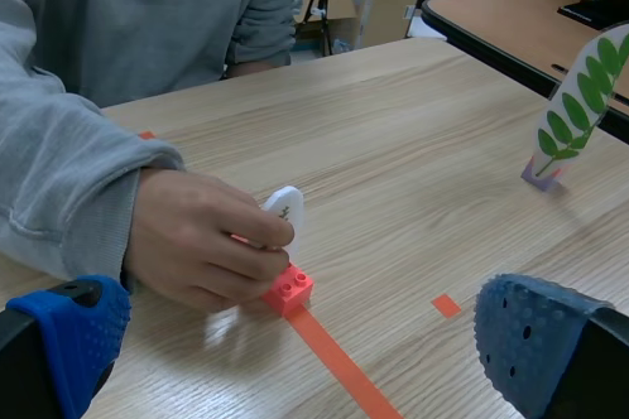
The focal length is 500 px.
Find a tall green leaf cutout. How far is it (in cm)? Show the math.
Position in the image: (581, 99)
Opposite edges: (559, 84), (605, 113)
Size in pixels = √((605 − 559)² + (113 − 84)²) = 54 px
Actual size ≈ 5.0 cm
Distance from the camera = focal length × actual size ÷ size in pixels = 500 × 5.0 ÷ 54 = 46.3 cm
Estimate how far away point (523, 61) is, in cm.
70.2
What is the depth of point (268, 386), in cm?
35.1
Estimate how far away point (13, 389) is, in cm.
8.0
